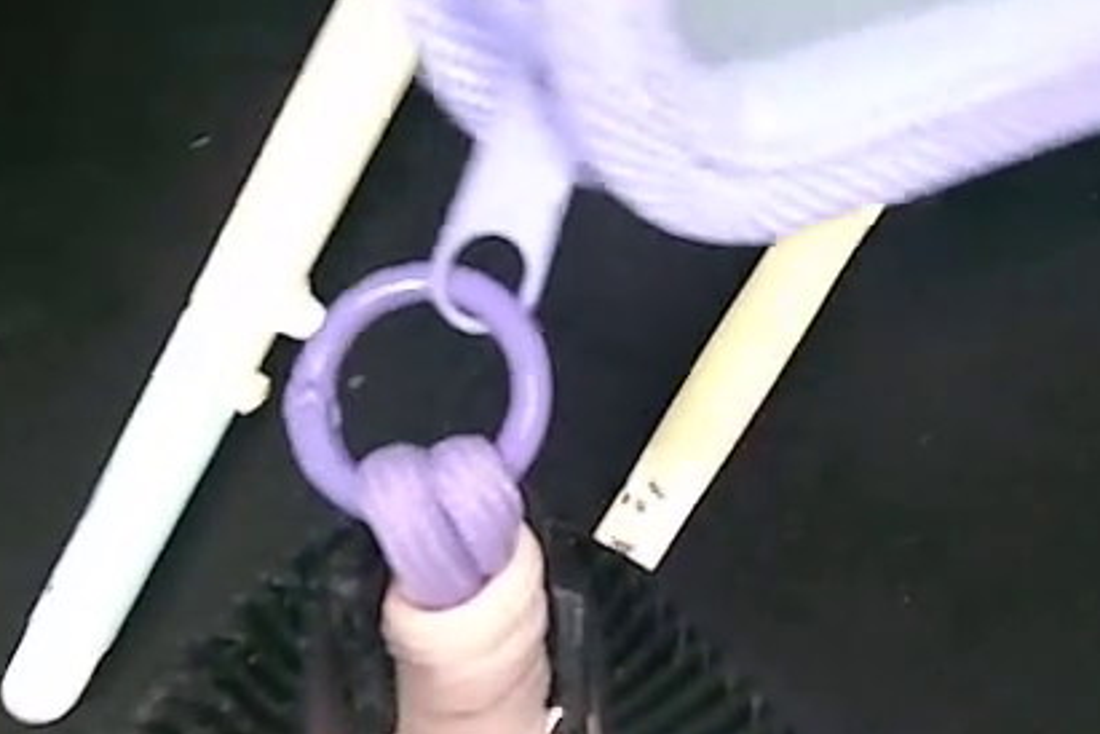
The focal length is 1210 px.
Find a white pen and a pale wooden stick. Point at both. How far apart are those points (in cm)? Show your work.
White pen: pixel (202, 419), depth ~ 17.2 cm
Pale wooden stick: pixel (737, 379), depth ~ 18.0 cm
Gap in the image plane ~ 7.7 cm
Depth gap = 18.0 - 17.2 = 0.8 cm
Straight-line distance = sqrt(gap in the image plane**2 + depth gap**2) = sqrt(7.7**2 + 0.8**2) = 7.7 cm
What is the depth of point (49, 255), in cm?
16.9
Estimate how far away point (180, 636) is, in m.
0.19
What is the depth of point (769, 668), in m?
0.20
